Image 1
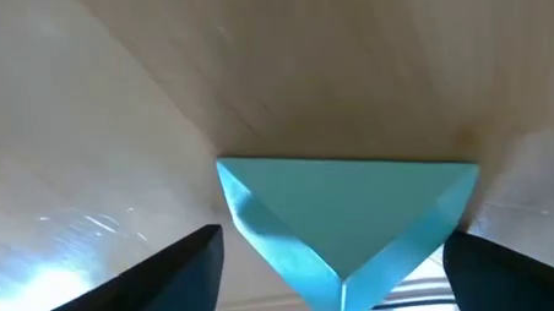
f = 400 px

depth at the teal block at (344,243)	8 centimeters
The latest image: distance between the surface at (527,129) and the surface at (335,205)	4 centimeters
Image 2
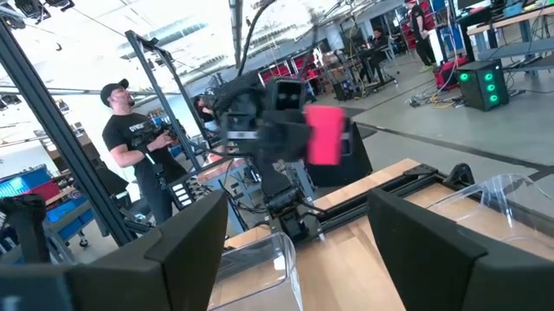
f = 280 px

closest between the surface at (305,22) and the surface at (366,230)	the surface at (366,230)
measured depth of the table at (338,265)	56 centimeters
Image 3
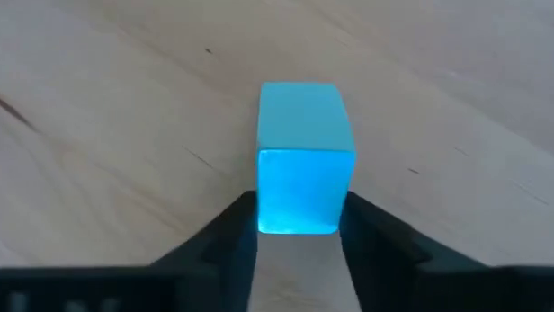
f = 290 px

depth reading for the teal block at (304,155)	8 centimeters
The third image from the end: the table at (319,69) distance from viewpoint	7 centimeters
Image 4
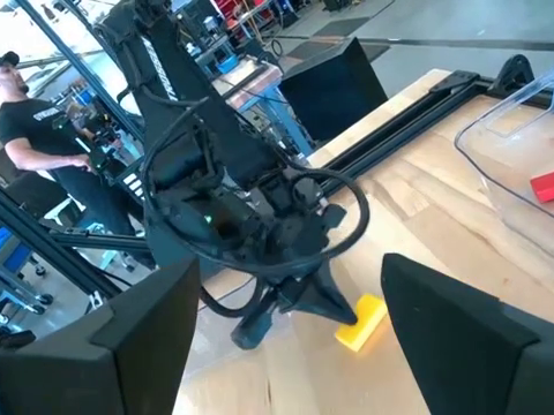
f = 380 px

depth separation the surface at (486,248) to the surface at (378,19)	430 centimeters
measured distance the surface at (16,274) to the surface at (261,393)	388 centimeters
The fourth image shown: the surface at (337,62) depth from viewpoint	238 centimeters
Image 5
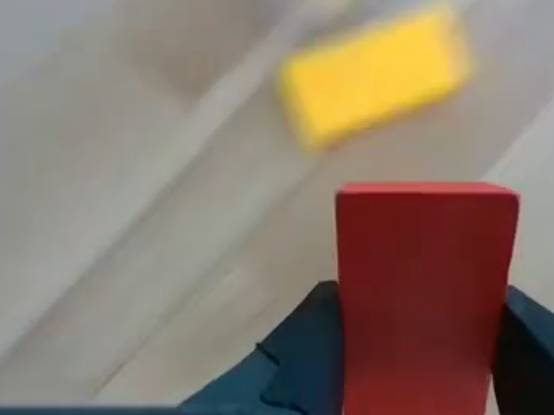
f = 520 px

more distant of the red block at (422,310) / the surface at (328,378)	the red block at (422,310)
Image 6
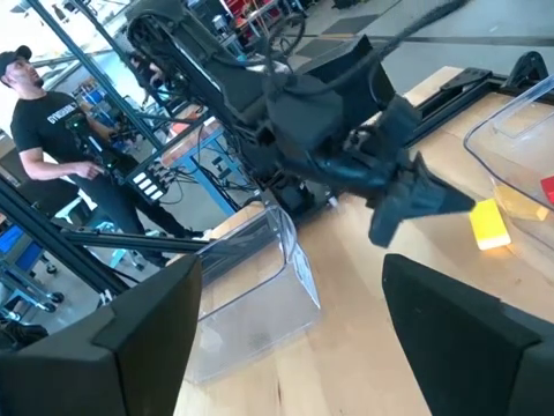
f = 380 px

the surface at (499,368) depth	7 centimeters
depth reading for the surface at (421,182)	39 centimeters
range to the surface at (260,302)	43 centimeters
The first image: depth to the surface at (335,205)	8 centimeters
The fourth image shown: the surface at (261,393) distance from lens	42 centimeters
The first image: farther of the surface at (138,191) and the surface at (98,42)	the surface at (138,191)
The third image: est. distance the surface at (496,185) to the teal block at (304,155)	9 centimeters
